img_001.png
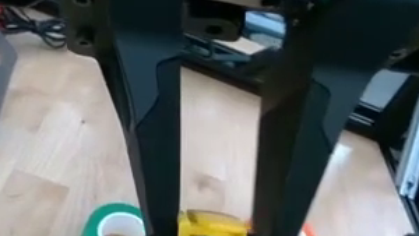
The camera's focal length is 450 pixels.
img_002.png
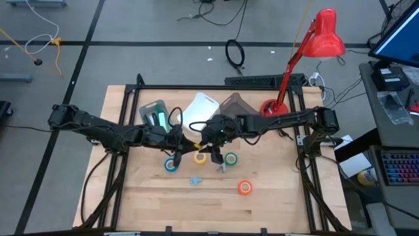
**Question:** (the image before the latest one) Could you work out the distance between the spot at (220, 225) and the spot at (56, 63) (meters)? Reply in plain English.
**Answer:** It comes to 0.443 meters.

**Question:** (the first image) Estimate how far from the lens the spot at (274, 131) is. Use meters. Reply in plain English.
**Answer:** Estimated at 0.133 meters.

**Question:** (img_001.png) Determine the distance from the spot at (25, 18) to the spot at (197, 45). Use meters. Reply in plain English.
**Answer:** Looks like 0.231 meters.

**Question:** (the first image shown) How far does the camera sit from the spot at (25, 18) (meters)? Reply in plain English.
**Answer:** The spot at (25, 18) sits about 0.507 meters away.

